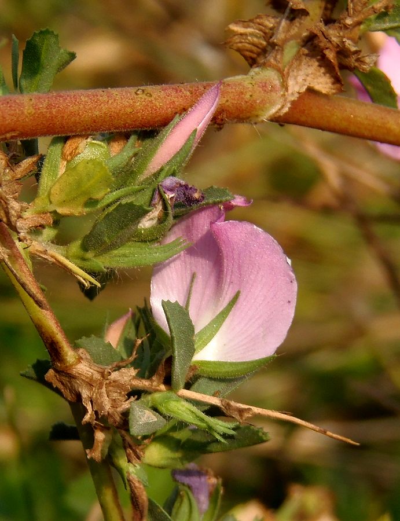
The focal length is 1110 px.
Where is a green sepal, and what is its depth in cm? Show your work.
Location: (197, 444)
Endpoints: (144, 454), (267, 432)
Size in the image = sqrt((267 - 144)^2 + (454 - 432)^2) = 125 px
Real size ≈ 1.2 cm
Distance = focal length * real size / size in the image = 1110 * 1.2 / 125 = 10.7 cm
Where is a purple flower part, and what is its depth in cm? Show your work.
Location: (223, 279)
Endpoints: (181, 219), (275, 350)
Size in the image = sqrt((275 - 181)^2 + (350 - 219)^2) = 161 px
Real size ≈ 1.5 cm
Distance = focal length * real size / size in the image = 1110 * 1.5 / 161 = 10.3 cm
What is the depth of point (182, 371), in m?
0.098
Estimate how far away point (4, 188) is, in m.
0.096
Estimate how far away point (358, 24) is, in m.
0.113
